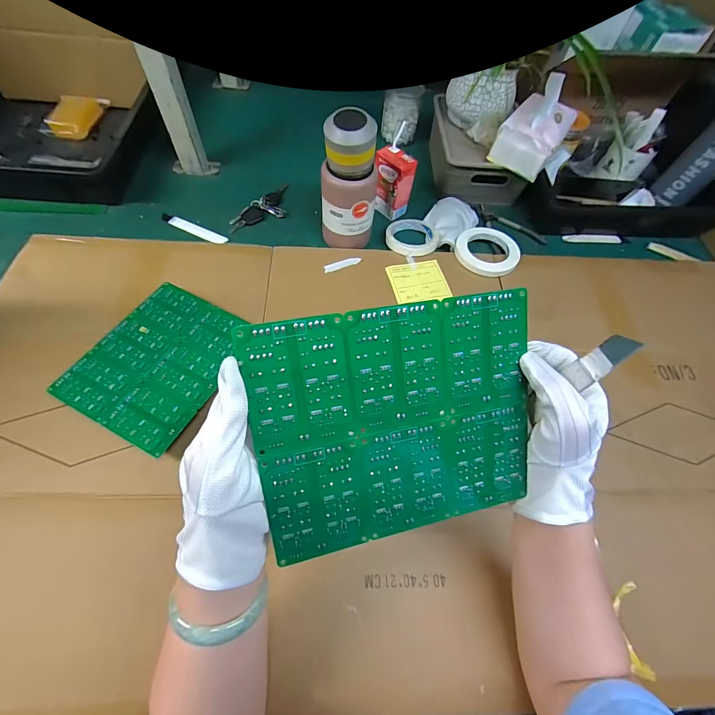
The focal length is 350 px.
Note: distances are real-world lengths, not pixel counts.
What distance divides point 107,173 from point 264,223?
0.893 ft

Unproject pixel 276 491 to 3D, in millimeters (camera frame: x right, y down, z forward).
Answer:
(-56, 92, 237)

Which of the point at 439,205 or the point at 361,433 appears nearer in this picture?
the point at 361,433

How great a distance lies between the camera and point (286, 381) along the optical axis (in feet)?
0.739

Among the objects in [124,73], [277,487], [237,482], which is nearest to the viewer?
[237,482]

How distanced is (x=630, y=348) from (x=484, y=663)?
343mm

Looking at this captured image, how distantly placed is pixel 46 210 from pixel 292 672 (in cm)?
80.2

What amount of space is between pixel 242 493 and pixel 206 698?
0.172m

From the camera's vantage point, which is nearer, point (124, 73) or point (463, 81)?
point (463, 81)

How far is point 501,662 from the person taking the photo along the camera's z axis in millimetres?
351

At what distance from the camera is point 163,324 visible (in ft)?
1.605

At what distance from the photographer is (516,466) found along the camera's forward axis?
11.22 inches

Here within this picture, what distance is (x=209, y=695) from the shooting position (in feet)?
0.833

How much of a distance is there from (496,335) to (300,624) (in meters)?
0.345

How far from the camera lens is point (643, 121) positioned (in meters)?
0.646

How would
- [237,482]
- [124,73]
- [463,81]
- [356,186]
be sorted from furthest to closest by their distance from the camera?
[124,73] → [463,81] → [356,186] → [237,482]

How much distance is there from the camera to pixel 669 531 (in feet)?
1.386

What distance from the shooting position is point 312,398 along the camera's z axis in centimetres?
23.2

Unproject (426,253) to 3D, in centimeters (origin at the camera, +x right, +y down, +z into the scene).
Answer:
(12.1, -18.2, 60.5)

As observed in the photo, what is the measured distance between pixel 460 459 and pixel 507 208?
2.051 feet

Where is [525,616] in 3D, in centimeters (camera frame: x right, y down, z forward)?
(15.3, 23.6, 31.5)

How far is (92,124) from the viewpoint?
2.369ft

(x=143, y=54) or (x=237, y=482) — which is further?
(x=143, y=54)
